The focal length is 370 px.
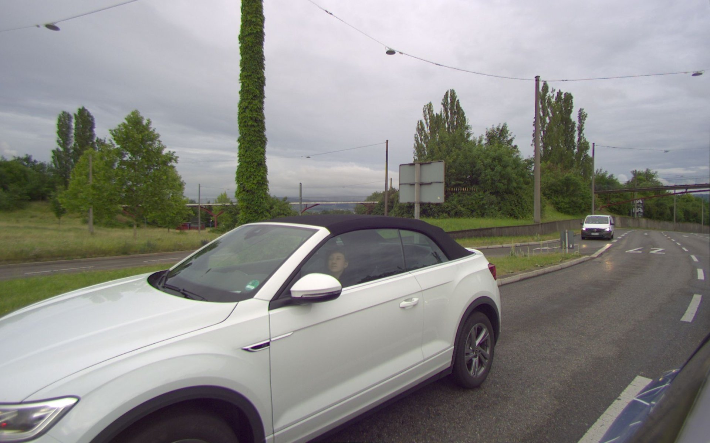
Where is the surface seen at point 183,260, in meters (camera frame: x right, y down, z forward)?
(-1.38, 0.34, 3.03)

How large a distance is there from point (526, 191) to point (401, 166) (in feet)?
76.5

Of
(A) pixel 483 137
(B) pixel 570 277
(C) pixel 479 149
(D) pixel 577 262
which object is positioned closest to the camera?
(B) pixel 570 277

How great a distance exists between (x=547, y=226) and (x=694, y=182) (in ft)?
153

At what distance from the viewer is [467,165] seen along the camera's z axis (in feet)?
108

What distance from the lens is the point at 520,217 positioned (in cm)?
3228

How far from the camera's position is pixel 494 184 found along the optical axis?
3282 cm

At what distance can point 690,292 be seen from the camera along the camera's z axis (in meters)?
7.61

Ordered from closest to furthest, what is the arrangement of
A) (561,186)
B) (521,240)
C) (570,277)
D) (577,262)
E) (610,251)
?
(570,277)
(577,262)
(610,251)
(521,240)
(561,186)

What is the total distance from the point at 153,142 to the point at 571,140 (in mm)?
80319

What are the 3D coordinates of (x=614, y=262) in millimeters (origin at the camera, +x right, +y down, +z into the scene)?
(9315, 1543, 12947)

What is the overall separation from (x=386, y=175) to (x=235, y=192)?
97.8ft

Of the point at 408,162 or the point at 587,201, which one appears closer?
the point at 408,162

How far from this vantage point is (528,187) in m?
33.6

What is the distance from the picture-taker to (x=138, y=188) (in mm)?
27608

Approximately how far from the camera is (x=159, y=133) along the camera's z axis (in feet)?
98.1

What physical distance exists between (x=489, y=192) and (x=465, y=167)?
121 inches

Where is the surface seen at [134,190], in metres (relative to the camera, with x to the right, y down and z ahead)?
(-17.99, -2.15, 30.62)

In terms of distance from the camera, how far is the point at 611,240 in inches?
990

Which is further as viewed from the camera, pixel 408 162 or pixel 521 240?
pixel 521 240

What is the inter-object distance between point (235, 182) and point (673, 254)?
18691mm

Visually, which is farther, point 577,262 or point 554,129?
point 554,129

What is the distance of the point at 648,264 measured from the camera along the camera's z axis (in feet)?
41.1
